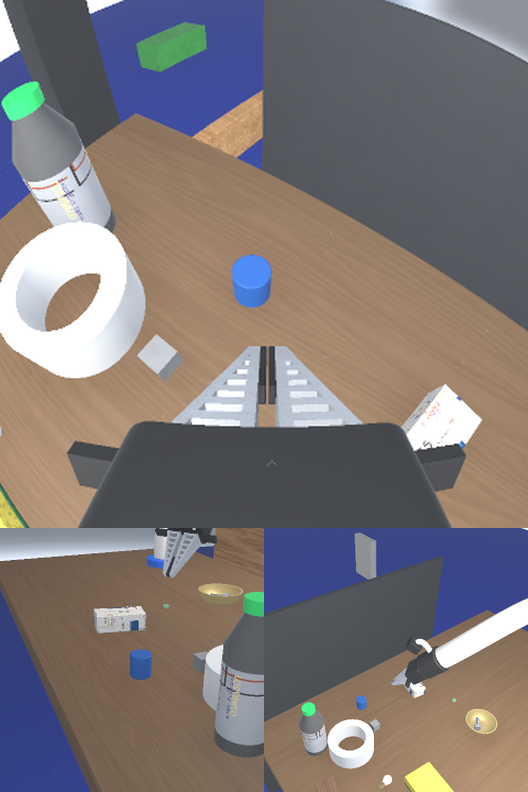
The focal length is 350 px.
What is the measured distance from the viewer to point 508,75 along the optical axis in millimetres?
347

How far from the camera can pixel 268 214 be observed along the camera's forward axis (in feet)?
1.059

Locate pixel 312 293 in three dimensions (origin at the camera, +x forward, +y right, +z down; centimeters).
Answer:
(27.9, 3.9, 2.3)

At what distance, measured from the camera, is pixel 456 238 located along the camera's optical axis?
60.9 centimetres

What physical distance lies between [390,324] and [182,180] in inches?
9.54

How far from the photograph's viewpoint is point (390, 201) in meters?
0.660

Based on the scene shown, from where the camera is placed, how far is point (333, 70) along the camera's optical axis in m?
0.528

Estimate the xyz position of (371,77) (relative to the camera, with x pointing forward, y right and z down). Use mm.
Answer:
(495, 174, -302)

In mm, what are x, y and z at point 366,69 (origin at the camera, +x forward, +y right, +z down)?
(490, 164, -315)

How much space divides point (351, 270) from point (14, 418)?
31.0cm

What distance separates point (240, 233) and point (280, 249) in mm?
38

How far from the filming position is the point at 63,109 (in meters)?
1.251

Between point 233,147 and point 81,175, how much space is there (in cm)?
140.8

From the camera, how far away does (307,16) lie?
0.474 meters

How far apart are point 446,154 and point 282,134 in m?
0.347

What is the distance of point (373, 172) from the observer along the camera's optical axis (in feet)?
2.094

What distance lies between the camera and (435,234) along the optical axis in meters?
0.640
